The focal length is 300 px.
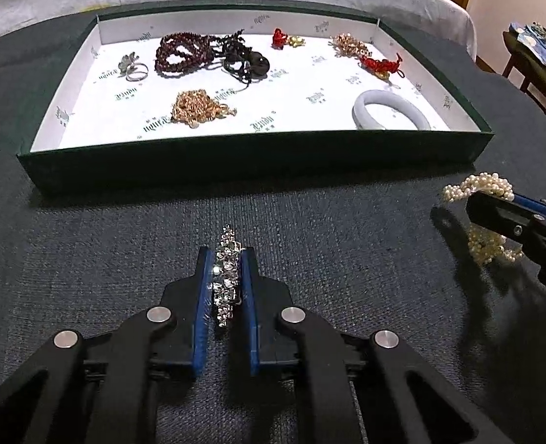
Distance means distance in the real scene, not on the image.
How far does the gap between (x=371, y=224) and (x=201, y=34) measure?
0.251 metres

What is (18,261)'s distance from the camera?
0.115 metres

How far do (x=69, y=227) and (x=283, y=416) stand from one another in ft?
0.454

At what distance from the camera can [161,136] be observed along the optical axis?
175 millimetres

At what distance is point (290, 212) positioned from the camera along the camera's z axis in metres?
0.162

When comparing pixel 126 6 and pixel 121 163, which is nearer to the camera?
pixel 121 163

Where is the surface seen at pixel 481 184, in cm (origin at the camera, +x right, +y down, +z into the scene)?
(12.6, -1.7, 14.8)

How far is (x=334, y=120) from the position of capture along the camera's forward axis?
211 mm

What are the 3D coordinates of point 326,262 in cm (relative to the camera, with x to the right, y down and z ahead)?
(2.7, 2.0, 15.0)

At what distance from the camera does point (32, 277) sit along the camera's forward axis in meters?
0.113

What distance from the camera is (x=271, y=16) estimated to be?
10.47 inches

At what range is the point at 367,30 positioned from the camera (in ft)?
0.984

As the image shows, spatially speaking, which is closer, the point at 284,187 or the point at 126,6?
the point at 284,187

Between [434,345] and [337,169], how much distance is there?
0.117 m

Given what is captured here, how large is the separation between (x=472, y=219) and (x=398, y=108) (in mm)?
128

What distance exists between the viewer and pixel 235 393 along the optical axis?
0.359 ft

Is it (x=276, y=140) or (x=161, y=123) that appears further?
(x=161, y=123)
